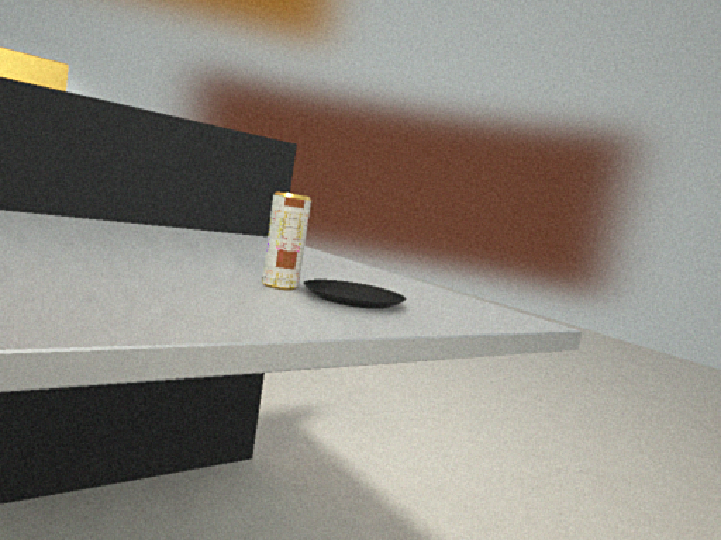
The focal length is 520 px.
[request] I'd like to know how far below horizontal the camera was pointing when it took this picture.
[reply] 7 degrees
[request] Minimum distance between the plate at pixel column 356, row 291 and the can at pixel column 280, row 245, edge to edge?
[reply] 8 mm
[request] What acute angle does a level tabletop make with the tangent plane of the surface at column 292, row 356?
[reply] 90 degrees
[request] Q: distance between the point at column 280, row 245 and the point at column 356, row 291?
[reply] 146 mm
